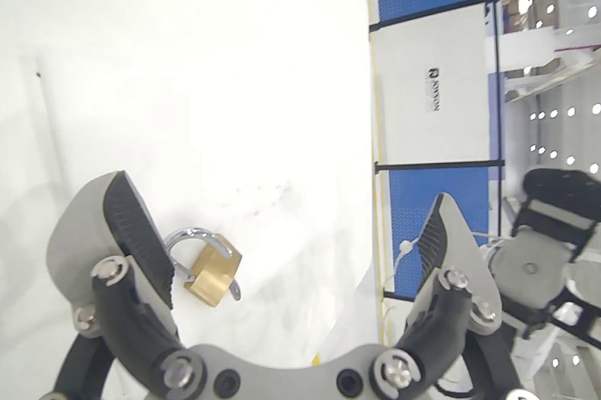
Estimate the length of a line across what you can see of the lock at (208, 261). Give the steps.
Actual size ≈ 5.4 cm
Opposite edges: (193, 228), (223, 295)
Size in the image = √((223 − 193)² + (295 − 228)²) = 73 px
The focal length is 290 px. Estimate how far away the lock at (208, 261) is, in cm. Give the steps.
Depth = focal length × actual size / size in the image = 290 × 5.4 / 73 = 21.5 cm
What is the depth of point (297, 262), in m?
0.364
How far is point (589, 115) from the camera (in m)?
5.061
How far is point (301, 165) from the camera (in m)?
0.360
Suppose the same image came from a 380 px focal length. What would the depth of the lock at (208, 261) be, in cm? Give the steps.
Depth = focal length × actual size / size in the image = 380 × 5.4 / 73 = 28.1 cm
